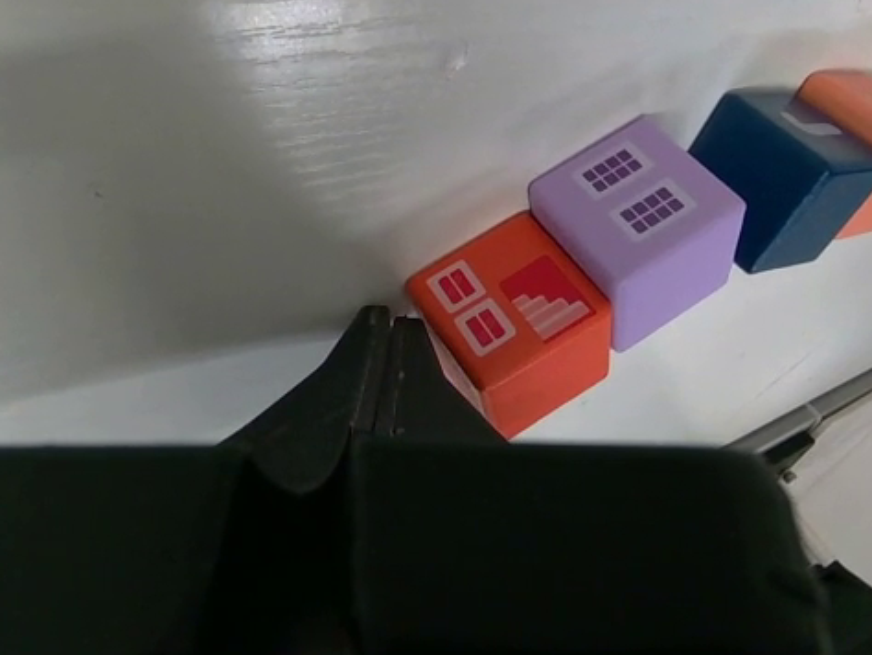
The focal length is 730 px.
1. A tight bounding box around the red-orange block at (506, 302) must grow to also include the purple block at (654, 238). Which side edge has to be pushed outward, the right or left one? Answer in JSON.
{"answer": "right"}
2. If a robot misplaced the purple block at (654, 238) onto the dark blue block at (801, 173)'s location, which direction in the image fixes it, right or left? Answer in JSON.
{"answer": "left"}
3. To stop the dark blue block at (801, 173) from being pushed sideways into the red-orange block at (506, 302), which side of the dark blue block at (801, 173) should a stopper go on, right or left, as the camera sees it? Answer in JSON.
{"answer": "left"}
4. Cropping in from just one edge, from which edge, bottom or top, would the red-orange block at (506, 302) survive longer than the dark blue block at (801, 173)? Answer in JSON.
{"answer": "top"}
